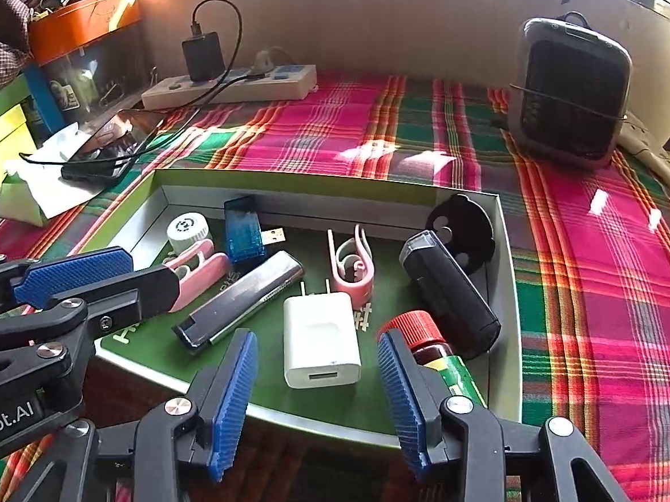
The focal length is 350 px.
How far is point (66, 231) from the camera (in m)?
0.266
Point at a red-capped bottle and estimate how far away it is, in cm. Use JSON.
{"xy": [417, 333], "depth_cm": 13.7}
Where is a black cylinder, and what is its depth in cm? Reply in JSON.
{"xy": [448, 302], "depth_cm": 15.1}
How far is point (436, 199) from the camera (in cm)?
19.8
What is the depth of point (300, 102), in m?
0.393
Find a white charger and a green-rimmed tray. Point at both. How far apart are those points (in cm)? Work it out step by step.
White charger: at (321, 347), depth ≈ 14.6 cm
Green-rimmed tray: at (505, 267), depth ≈ 15.4 cm
Offset across the image ≈ 9.7 cm
Depth offset = 15.4 - 14.6 = 0.8 cm
Straight-line distance = √(offset across the image² + depth offset²) = √(9.7² + 0.8²) = 9.7 cm
